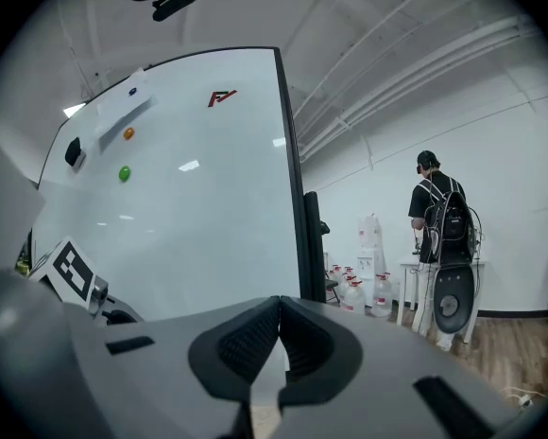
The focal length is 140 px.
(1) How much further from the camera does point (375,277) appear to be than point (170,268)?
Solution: 143.7 cm
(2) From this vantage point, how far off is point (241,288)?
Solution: 20.4 cm
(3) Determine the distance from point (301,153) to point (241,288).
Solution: 314.5 cm
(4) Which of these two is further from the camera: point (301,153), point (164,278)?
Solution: point (301,153)
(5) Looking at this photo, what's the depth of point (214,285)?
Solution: 20.0 cm
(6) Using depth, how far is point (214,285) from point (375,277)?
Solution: 218.6 cm
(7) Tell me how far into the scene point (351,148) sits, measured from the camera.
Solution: 236.9 cm
